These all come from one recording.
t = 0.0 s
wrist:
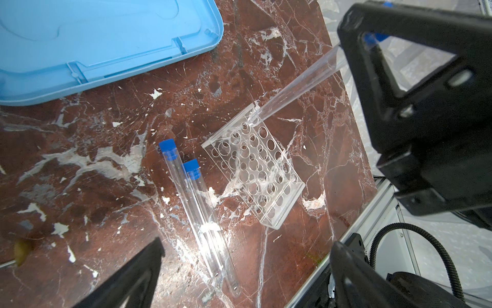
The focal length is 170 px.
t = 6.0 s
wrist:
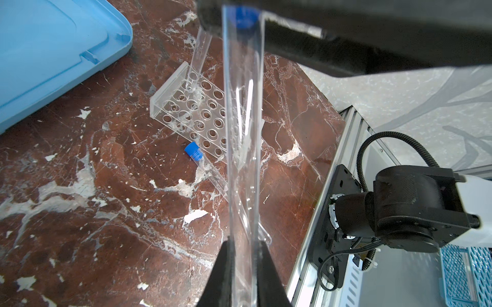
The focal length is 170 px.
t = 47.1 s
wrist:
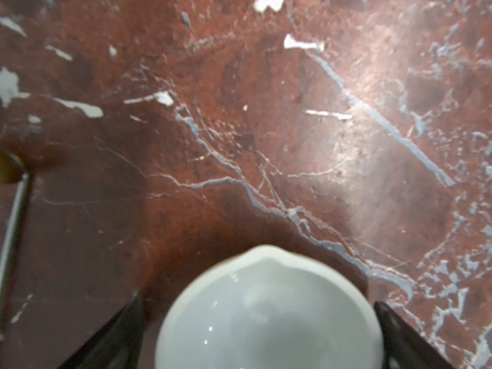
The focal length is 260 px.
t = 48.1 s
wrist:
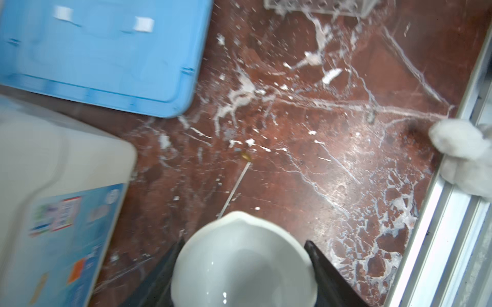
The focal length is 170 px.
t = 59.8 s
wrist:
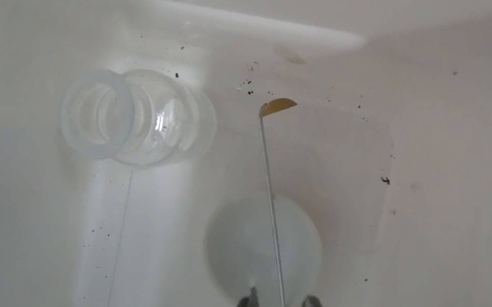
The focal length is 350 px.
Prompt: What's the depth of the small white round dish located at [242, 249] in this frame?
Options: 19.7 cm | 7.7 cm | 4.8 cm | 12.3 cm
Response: 19.7 cm

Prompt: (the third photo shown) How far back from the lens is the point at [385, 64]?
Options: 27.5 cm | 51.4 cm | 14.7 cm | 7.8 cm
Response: 7.8 cm

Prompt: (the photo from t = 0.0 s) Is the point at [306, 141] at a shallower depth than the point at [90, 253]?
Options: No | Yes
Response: No

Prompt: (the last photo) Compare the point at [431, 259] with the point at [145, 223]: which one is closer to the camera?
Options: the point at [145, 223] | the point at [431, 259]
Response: the point at [431, 259]

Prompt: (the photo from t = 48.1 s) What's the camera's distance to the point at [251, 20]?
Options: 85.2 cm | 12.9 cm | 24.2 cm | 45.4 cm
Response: 24.2 cm

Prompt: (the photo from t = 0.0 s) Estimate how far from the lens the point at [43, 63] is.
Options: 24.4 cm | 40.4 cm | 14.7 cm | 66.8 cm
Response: 14.7 cm

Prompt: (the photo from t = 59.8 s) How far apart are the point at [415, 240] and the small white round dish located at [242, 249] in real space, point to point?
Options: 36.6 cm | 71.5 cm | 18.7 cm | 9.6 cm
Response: 9.6 cm

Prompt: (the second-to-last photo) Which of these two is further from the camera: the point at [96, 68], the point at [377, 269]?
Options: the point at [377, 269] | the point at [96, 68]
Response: the point at [96, 68]

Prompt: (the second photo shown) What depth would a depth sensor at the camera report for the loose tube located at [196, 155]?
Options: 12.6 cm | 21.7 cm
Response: 21.7 cm

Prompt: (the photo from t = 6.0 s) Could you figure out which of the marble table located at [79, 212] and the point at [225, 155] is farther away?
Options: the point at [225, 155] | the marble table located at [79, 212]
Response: the point at [225, 155]

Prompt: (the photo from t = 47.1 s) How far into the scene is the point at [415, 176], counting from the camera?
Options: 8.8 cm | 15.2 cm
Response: 8.8 cm

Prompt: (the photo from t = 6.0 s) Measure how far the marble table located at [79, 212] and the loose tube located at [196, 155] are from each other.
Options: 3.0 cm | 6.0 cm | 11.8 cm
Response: 11.8 cm

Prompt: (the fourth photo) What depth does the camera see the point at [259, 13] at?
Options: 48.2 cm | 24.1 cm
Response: 24.1 cm

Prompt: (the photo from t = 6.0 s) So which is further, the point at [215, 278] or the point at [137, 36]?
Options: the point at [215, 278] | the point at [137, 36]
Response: the point at [137, 36]

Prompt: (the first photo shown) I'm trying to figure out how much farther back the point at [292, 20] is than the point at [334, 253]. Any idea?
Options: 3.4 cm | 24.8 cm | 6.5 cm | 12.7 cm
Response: 24.8 cm

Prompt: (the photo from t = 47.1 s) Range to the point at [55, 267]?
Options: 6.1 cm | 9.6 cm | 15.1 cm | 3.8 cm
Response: 9.6 cm

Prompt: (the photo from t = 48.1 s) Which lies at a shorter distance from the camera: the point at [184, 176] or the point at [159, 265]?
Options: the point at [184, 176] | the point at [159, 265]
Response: the point at [159, 265]

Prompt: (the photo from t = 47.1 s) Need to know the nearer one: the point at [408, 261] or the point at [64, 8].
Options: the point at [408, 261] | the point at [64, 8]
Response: the point at [64, 8]

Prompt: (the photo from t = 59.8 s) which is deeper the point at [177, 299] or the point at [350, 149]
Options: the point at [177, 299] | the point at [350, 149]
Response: the point at [177, 299]

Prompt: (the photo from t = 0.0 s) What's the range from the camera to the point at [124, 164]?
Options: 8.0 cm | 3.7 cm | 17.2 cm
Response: 17.2 cm

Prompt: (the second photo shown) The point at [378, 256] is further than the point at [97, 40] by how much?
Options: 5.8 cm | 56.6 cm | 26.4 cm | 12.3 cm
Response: 12.3 cm

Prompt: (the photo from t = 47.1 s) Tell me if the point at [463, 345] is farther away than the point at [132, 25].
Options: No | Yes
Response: Yes

